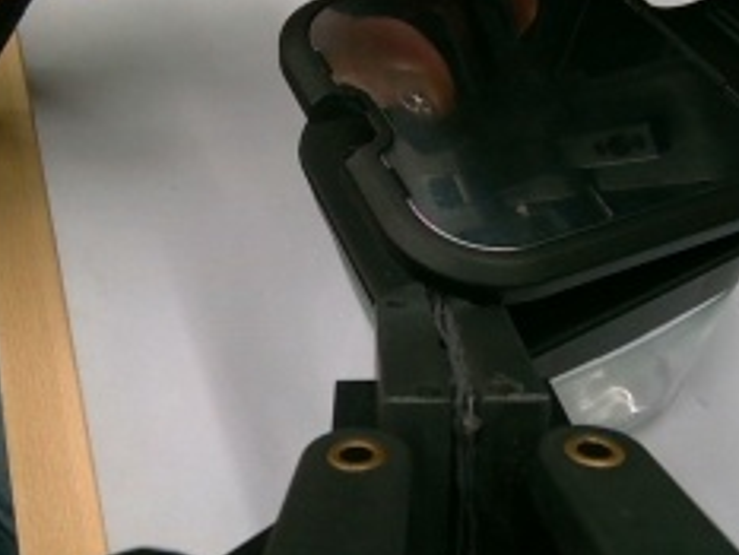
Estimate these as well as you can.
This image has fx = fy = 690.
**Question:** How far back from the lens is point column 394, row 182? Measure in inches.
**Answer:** 4.9 inches from the camera.

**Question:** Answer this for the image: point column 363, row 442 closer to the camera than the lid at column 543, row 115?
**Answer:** Yes.

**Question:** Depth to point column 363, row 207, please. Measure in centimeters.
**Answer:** The depth is 12.6 centimeters.

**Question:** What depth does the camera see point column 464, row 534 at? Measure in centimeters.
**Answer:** Close to 7.6 centimeters.

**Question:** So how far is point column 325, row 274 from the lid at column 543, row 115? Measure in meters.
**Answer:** Around 0.107 meters.

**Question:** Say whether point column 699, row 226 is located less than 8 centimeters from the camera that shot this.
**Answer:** No.

